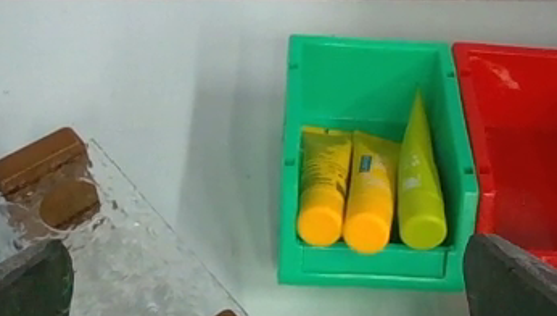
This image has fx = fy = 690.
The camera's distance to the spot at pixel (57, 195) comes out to 43.2cm.
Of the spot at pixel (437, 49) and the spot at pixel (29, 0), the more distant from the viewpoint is the spot at pixel (29, 0).
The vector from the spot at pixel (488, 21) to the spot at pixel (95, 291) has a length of 44.9cm.
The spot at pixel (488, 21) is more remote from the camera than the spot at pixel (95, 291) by 22.2cm.
